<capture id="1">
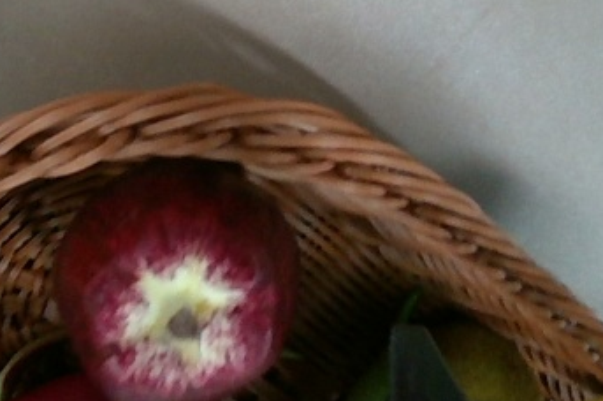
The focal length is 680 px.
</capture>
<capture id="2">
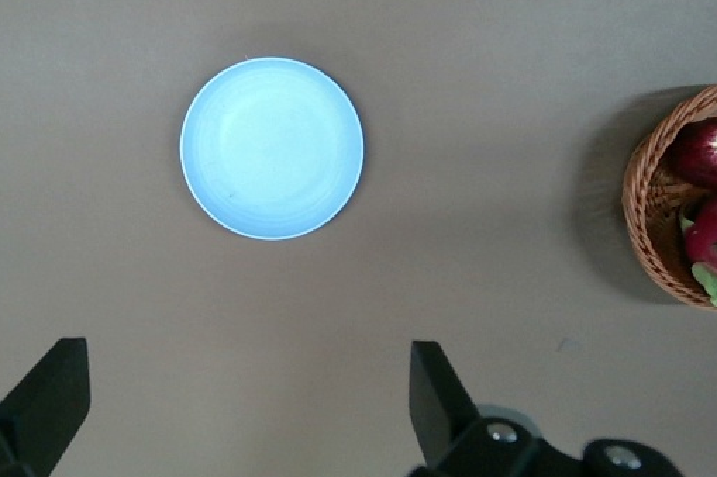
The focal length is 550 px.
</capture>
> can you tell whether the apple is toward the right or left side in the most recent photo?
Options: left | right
right
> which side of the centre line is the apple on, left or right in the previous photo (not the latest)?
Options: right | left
left
